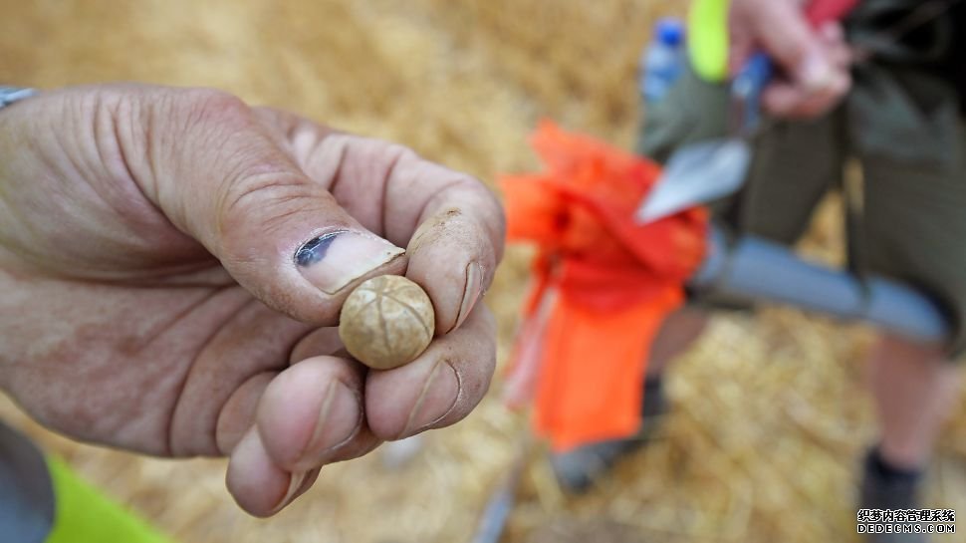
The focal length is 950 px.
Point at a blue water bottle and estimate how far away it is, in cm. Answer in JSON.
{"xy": [662, 60], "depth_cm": 141.0}
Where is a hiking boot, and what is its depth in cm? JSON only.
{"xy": [612, 450], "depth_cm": 153.6}
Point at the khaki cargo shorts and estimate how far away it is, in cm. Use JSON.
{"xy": [817, 159], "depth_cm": 132.4}
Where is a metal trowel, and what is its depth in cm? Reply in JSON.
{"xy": [712, 154], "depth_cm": 123.9}
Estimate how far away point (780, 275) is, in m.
1.227
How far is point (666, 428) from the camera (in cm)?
159.0
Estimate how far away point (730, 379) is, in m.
1.681
